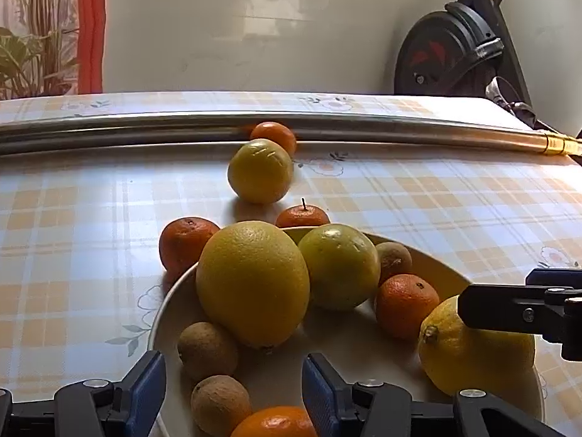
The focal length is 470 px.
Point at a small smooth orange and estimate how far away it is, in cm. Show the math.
Position in the image: (185, 236)
Endpoints: (164, 268), (199, 217)
Span in pixels = √((199 − 164)² + (268 − 217)²) = 62 px
Actual span ≈ 3.4 cm
Depth = focal length × actual span ÷ span in pixels = 470 × 3.4 ÷ 62 = 25.8 cm
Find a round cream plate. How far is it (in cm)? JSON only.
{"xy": [350, 337], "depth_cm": 24.4}
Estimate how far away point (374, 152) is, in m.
0.43
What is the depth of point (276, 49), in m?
1.46
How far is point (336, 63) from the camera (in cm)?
152.8
